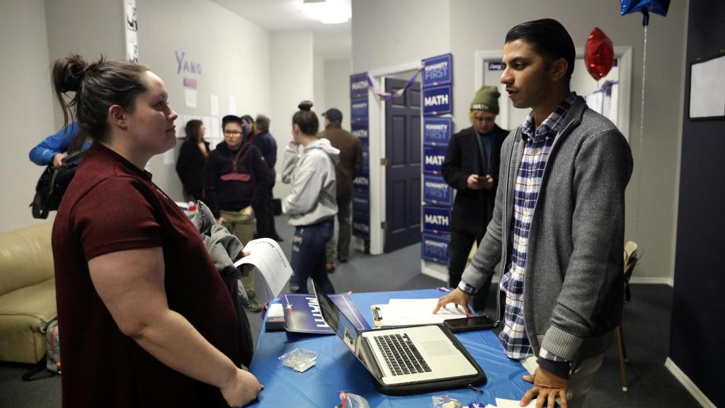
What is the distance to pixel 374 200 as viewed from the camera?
17.6 feet

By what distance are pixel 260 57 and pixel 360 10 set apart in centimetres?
304

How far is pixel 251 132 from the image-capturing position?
5.84 m

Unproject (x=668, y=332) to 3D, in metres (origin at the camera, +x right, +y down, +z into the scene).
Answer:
(2.11, 0.89, 3.22)

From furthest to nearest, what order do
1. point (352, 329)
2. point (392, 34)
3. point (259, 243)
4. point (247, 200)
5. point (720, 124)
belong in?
1. point (392, 34)
2. point (247, 200)
3. point (720, 124)
4. point (259, 243)
5. point (352, 329)

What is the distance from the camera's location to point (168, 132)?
1106mm

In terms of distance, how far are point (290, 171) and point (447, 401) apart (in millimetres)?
2888

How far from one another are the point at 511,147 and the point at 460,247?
73.3 inches

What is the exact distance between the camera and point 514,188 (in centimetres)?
135

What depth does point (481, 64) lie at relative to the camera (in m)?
4.16

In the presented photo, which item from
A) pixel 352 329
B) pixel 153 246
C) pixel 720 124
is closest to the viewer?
pixel 153 246

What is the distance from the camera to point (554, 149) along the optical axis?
1.17 meters

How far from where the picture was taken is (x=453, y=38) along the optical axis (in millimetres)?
4172

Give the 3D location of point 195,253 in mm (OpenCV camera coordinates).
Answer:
(-372, 109, 1037)

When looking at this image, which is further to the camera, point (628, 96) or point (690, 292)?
point (628, 96)

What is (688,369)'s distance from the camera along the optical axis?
2490mm

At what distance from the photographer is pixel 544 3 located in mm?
4012

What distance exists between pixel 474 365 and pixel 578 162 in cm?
55

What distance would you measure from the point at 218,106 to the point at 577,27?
4290 millimetres

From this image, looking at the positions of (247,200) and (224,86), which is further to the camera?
(224,86)

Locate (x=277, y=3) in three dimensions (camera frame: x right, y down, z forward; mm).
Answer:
(-1169, -2749, 6391)

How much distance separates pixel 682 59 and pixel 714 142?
85.9 inches

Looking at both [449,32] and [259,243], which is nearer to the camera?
[259,243]
